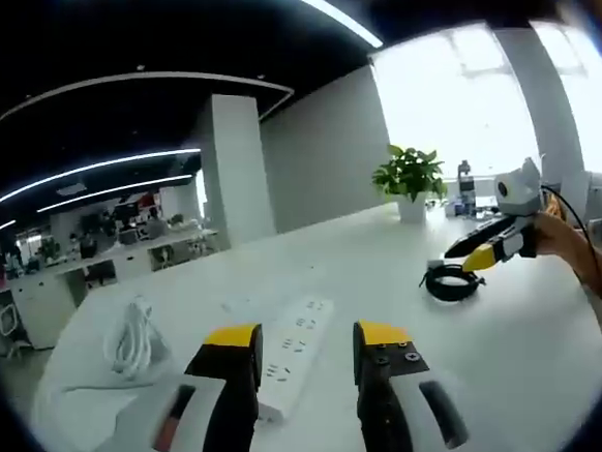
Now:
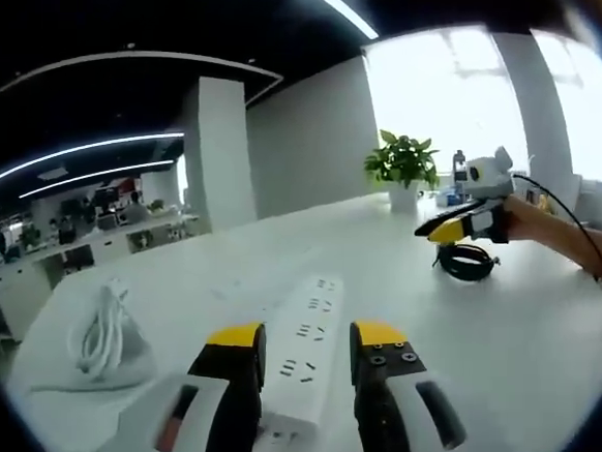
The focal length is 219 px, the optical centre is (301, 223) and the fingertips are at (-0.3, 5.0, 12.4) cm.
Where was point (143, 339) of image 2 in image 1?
[164, 346]
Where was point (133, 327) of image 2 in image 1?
[157, 336]
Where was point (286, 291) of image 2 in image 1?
[287, 307]
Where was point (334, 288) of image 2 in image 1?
[323, 308]
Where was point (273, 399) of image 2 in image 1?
[270, 402]
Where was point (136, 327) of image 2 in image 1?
[159, 336]
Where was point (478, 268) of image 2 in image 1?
[463, 289]
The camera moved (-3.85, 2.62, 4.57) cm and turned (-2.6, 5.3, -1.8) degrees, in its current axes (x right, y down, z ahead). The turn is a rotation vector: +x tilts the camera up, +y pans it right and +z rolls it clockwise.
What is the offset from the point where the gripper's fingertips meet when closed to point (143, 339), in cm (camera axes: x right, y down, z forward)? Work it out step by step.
Match in image 1: (164, 346)
Lens distortion: too large to triangulate
Estimated depth: about 16.8 cm
Right of the camera: about -17.5 cm
Down from the camera: about 12.9 cm
Offset = (right, down, depth) - fingertips = (-17.5, 12.9, 16.8) - (-0.3, 5.0, 12.4) = (-17.2, 7.9, 4.4) cm
Between the fingers? no
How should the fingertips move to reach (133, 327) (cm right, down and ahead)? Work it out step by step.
Match in image 1: (157, 336)
Lens distortion: too large to triangulate
Estimated depth: about 16.8 cm
Right of the camera: about -18.7 cm
Down from the camera: about 11.5 cm
Offset = (right, down, depth) - fingertips = (-18.7, 11.5, 16.8) - (-0.3, 5.0, 12.4) = (-18.4, 6.5, 4.4) cm
Between the fingers? no
